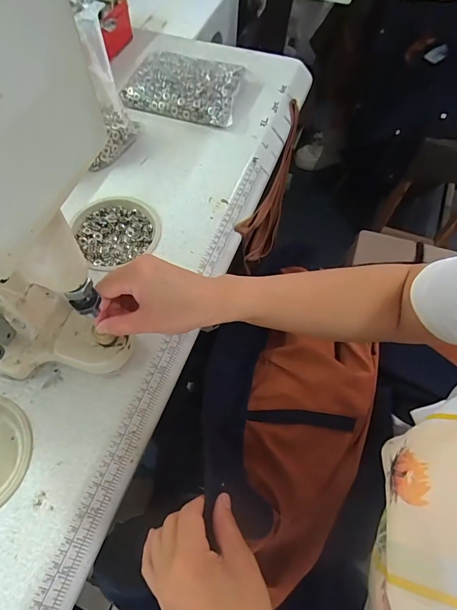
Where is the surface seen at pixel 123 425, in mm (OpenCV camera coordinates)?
(-108, 122, 351)

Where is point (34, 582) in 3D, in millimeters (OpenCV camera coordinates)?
(-164, 234, 274)

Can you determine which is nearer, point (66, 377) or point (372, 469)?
point (66, 377)

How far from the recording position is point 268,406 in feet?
1.486

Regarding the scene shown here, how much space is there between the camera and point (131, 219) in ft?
1.618

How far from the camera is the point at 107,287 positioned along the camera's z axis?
317mm

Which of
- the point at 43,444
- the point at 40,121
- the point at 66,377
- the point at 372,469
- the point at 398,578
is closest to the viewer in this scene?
the point at 40,121

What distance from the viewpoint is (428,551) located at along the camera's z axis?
214 mm

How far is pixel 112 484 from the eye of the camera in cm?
33.2

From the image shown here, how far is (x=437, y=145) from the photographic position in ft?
3.261

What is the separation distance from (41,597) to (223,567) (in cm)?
17.0

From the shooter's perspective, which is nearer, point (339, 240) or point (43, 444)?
point (43, 444)

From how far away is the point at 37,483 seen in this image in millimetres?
314

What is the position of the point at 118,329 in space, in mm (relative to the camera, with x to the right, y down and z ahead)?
(-103, 24, 327)

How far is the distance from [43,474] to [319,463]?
0.979 feet

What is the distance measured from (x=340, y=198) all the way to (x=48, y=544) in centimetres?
127.8

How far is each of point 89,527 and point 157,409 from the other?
0.413 feet

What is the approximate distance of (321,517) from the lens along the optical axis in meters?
0.395

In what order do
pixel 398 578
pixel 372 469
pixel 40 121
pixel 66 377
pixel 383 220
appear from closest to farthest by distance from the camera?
pixel 40 121 < pixel 398 578 < pixel 66 377 < pixel 372 469 < pixel 383 220

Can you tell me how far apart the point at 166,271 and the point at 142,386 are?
13.0 centimetres

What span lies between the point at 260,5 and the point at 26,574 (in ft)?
6.995

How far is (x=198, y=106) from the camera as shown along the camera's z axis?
1.858ft
